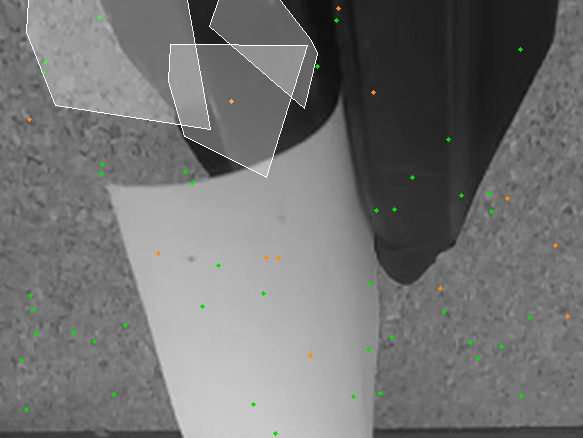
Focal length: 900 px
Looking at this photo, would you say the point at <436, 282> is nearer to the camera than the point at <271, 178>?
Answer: no
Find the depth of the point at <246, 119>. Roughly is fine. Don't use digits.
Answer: three inches
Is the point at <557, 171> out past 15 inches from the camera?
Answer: no
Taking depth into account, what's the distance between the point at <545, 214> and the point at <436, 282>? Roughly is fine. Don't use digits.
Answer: one inch
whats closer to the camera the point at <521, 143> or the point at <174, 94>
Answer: the point at <174, 94>
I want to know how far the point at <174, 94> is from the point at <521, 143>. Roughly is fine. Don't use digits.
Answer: four inches
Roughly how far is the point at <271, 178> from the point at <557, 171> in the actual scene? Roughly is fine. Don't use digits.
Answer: five inches
